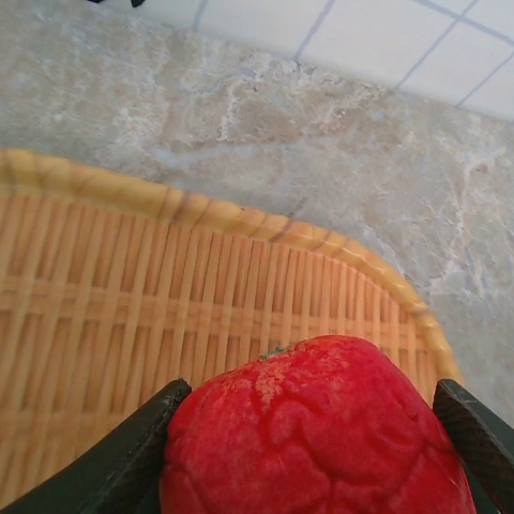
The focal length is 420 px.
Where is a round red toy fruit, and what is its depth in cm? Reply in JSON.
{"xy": [314, 428], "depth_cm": 5.8}
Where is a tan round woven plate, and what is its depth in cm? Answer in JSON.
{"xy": [126, 300], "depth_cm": 11.2}
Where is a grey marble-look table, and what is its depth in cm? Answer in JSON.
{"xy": [469, 235], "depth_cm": 22.5}
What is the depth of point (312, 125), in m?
0.202
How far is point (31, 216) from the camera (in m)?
0.108
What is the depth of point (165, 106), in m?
0.166
